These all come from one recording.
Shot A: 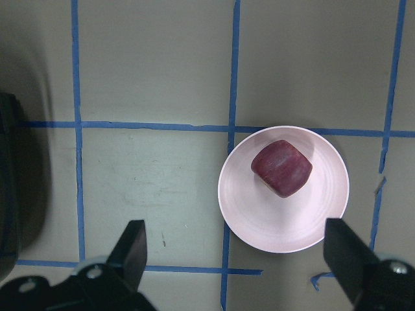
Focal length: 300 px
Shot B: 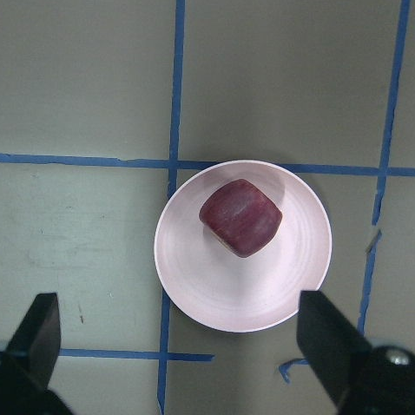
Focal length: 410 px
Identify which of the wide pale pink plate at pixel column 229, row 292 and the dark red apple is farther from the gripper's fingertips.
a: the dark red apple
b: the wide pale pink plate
b
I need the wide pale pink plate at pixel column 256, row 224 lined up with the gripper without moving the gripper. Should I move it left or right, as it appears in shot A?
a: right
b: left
b
